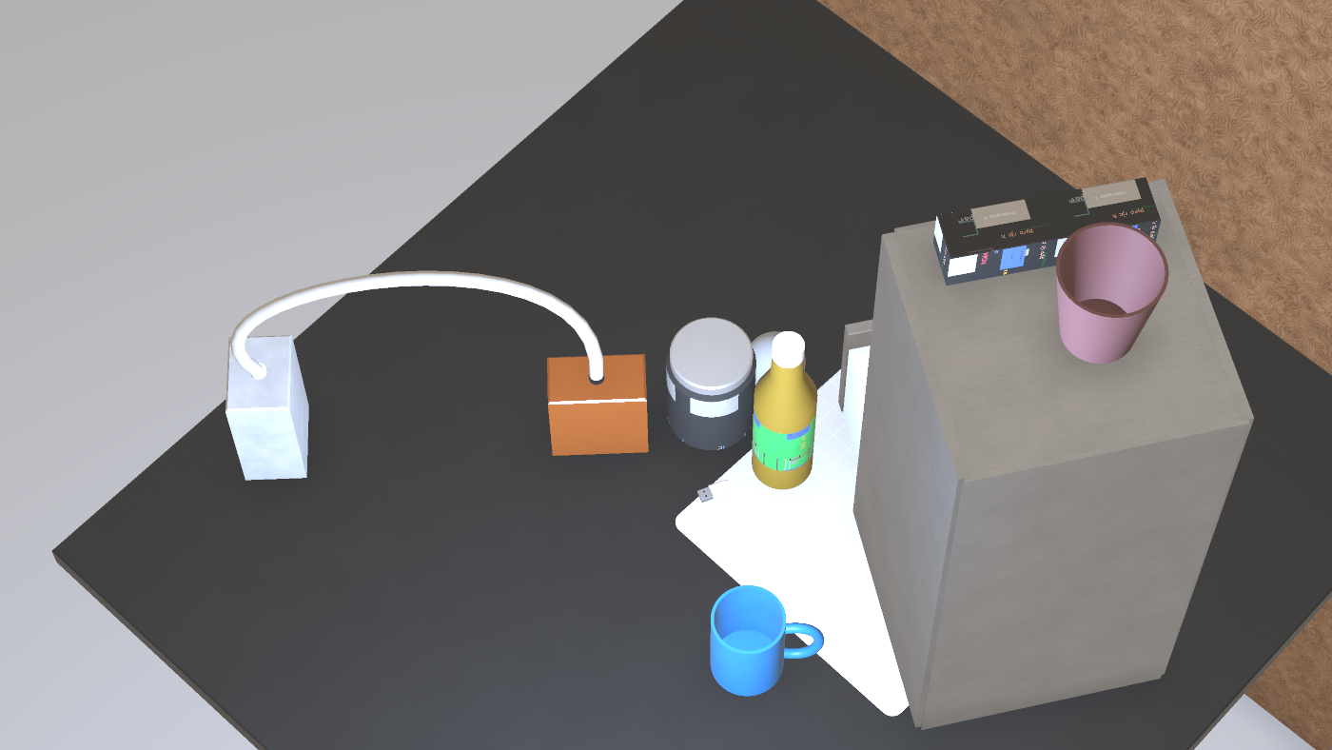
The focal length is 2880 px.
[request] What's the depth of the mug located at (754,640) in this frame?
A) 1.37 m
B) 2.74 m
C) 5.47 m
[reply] B
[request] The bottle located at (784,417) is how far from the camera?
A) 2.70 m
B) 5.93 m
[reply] A
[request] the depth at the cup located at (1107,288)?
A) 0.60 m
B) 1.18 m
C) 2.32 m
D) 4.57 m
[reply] C
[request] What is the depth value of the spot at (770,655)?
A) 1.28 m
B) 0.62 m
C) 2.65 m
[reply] C
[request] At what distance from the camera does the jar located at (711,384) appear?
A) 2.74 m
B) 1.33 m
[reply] A
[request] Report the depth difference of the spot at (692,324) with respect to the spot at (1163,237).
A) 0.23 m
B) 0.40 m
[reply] B
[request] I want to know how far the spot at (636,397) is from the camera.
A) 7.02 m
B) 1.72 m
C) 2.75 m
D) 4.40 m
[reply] C
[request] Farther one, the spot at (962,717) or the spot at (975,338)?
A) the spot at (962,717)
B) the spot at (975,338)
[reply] A
